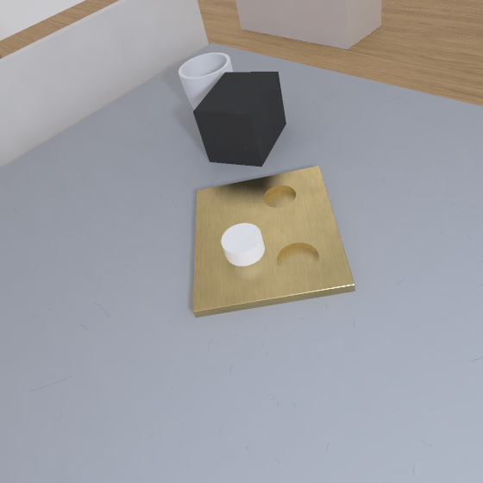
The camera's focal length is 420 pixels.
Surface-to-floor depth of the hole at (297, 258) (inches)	0.3 in
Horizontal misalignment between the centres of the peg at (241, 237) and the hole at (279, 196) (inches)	3.5 in
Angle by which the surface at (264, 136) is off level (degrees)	90 degrees
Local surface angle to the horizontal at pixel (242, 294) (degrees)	0 degrees
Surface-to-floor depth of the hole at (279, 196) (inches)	0.4 in
